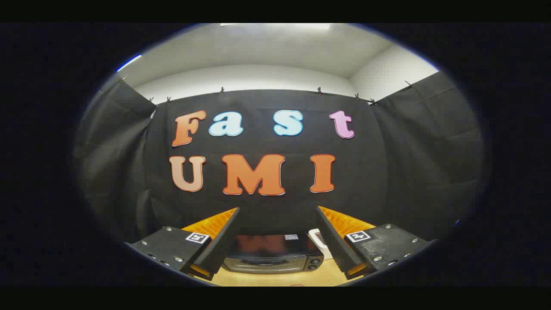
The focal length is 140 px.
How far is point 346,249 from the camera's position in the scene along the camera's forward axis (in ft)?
0.21

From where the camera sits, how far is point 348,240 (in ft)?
0.23

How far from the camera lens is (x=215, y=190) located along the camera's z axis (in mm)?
750

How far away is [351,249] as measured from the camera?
0.06m

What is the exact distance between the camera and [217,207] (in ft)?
2.42

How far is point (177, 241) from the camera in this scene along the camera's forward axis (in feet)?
0.19

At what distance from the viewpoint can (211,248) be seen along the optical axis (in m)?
0.07
